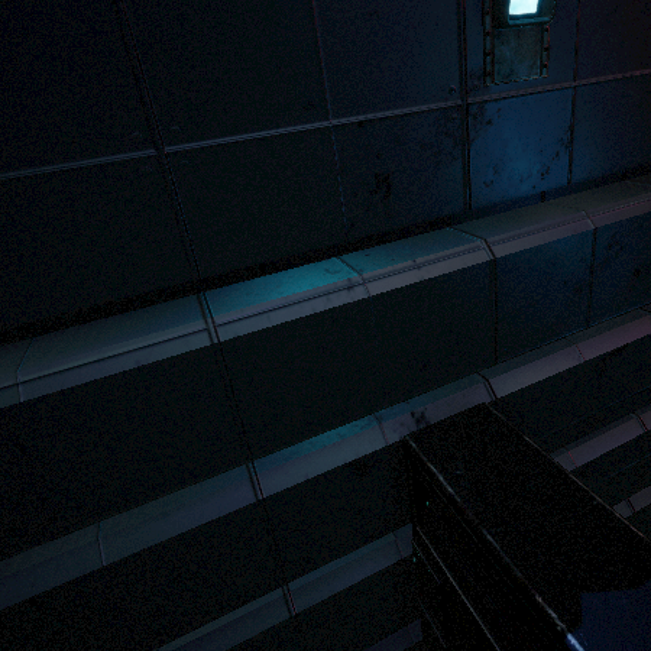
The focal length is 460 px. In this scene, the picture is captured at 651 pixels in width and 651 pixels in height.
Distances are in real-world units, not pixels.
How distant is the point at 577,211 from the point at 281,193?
1818mm

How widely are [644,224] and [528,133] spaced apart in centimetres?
103

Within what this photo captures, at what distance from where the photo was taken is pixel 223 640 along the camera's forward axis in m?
2.90

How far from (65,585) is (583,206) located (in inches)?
135

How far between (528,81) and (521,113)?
6.5 inches

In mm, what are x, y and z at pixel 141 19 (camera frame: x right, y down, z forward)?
(-692, -1154, 1699)

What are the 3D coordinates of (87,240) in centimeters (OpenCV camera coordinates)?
(-97, -36, 196)

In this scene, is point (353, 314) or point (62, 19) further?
point (353, 314)

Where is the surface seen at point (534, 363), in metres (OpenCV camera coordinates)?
(1.39, 0.25, 3.00)

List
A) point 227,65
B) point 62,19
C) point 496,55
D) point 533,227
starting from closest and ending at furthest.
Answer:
point 62,19
point 227,65
point 496,55
point 533,227

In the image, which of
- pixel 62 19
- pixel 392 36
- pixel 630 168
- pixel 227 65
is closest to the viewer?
pixel 62 19

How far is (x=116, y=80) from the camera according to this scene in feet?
5.76

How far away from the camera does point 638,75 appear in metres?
2.55

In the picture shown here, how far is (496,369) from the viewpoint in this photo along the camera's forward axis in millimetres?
3001

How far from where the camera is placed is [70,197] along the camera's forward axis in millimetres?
1871

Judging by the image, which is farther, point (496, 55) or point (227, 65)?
point (496, 55)

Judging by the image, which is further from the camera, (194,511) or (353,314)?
(194,511)

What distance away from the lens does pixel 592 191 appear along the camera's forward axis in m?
2.99

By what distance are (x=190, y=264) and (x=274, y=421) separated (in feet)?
2.85

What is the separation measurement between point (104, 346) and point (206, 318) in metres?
0.42

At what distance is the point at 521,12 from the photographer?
2.08 m

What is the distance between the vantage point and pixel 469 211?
9.11 ft

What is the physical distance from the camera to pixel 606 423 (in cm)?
342
